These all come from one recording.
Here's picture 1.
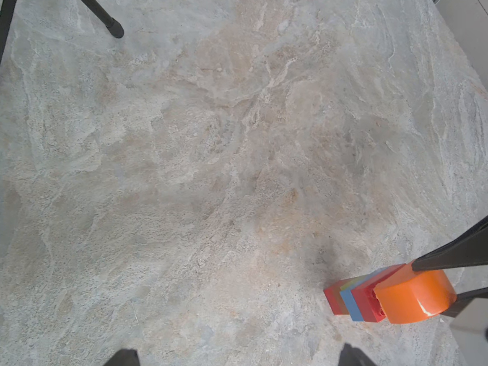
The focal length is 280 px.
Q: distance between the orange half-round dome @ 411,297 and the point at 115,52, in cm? around 44.7 cm
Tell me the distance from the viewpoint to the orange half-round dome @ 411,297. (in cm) around 23.7 cm
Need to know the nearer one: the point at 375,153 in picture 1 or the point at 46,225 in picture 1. the point at 46,225 in picture 1
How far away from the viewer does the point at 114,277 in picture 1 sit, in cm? around 29.5 cm
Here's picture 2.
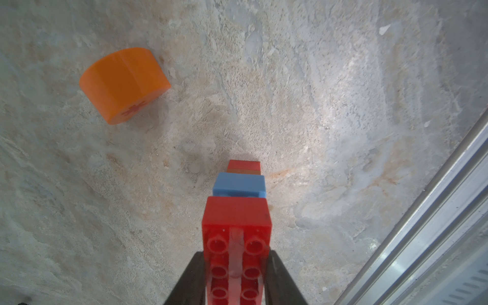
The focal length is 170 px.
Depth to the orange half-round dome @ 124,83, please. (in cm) around 12.2 cm
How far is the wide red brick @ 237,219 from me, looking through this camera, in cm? around 8.0 cm
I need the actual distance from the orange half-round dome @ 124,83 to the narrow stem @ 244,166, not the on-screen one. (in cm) around 11.0 cm
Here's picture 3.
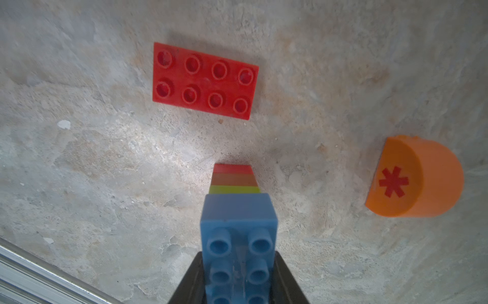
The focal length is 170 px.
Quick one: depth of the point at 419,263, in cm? around 19.7 cm
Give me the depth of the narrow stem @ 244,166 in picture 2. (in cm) around 15.7 cm
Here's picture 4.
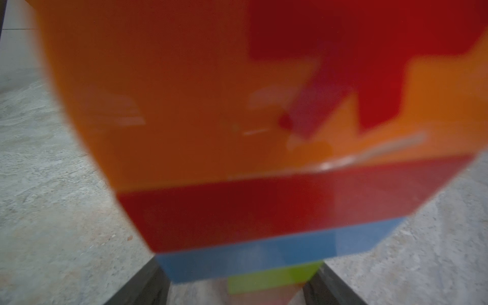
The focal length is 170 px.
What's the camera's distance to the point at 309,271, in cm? around 6.8 cm
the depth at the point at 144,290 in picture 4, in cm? around 6.7 cm
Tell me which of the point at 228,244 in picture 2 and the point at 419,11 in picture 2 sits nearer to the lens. the point at 228,244 in picture 2
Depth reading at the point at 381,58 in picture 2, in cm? around 12.7 cm
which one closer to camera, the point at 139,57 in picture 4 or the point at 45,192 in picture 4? the point at 139,57 in picture 4
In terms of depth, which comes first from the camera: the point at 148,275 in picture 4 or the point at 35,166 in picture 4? the point at 148,275 in picture 4
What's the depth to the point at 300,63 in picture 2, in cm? around 13.3 cm
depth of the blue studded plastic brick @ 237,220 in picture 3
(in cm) around 6.8 cm
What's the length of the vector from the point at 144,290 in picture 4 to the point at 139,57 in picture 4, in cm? around 7.7 cm
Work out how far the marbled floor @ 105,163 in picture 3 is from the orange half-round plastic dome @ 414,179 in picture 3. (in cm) around 24.1 cm
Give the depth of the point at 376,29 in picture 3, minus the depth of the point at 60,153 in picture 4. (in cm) -4.6 cm
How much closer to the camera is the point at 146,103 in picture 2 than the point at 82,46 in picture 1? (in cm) 24.1 cm
